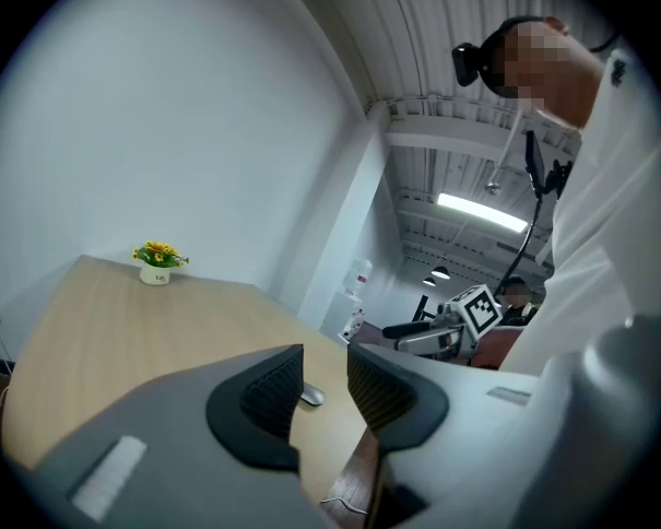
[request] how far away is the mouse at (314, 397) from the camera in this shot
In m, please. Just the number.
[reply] 0.35
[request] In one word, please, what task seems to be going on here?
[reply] Grasping
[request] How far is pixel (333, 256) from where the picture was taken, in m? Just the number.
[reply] 1.62
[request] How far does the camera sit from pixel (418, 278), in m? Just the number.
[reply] 4.61
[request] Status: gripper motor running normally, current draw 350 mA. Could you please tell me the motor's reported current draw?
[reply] It is 350 mA.
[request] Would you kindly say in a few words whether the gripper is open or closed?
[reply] It is open.
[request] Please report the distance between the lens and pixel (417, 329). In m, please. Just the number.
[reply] 0.29
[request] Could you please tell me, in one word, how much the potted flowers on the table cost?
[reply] Unknown
